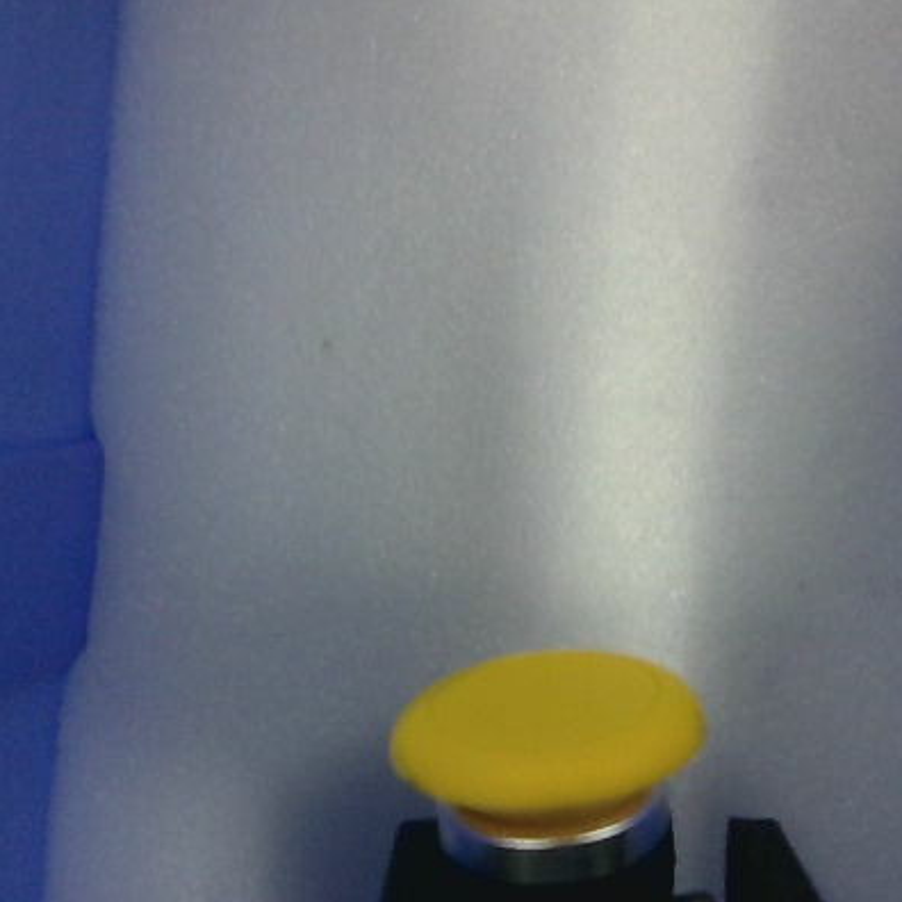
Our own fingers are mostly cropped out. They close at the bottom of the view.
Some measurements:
(1) Is the yellow button left or right of the gripper, and by how much?
Solution: Left by 0.3 inches
(2) Please report the up or down distance, in the wrist camera image, between the gripper's pointing line and the yellow button.
a. up by 1.2 inches
b. down by 1.2 inches
Solution: a
